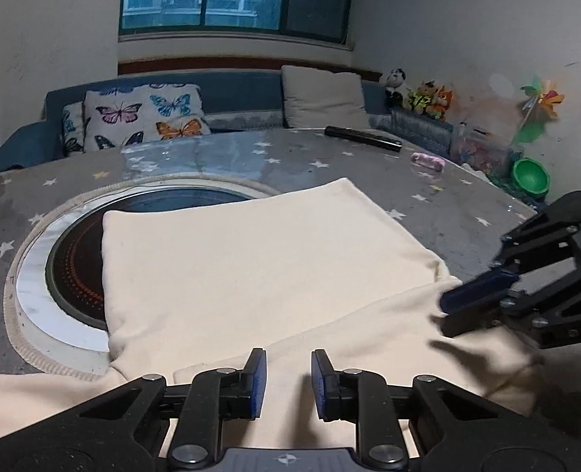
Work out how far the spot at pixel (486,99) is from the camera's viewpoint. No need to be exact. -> 1.85 metres from the camera.
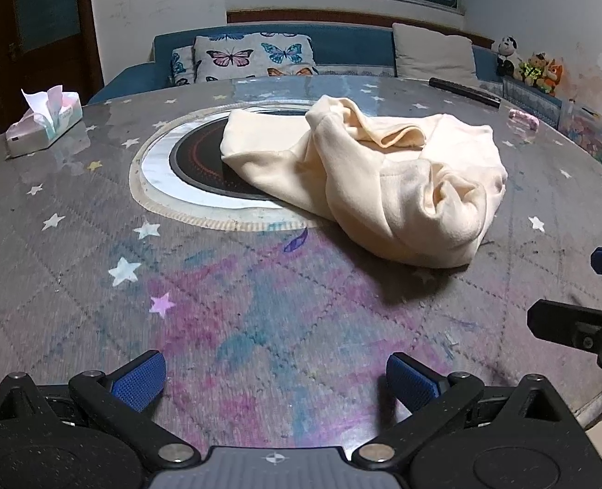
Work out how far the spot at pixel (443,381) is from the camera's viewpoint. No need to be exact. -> 0.10 metres from the camera.
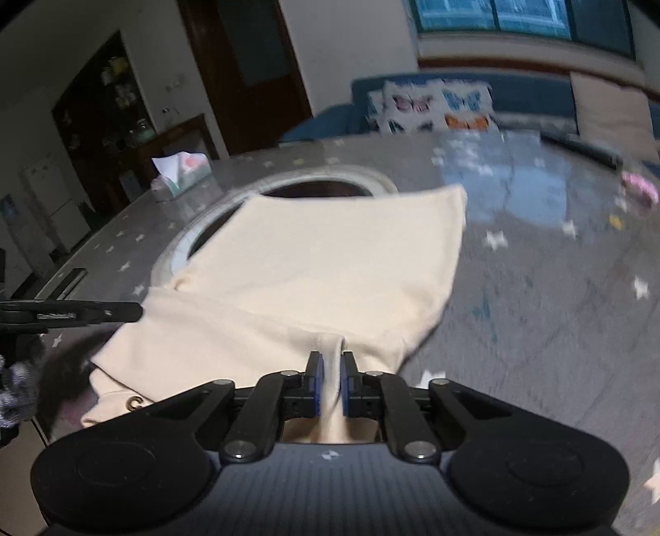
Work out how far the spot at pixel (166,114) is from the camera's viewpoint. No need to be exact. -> 2.31 metres from the camera.
